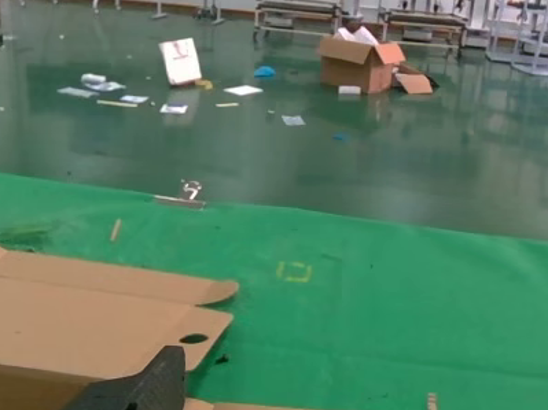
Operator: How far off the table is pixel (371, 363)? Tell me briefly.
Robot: Its height is 0.0 cm.
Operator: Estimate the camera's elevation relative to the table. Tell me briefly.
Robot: It's 34.0 cm up.
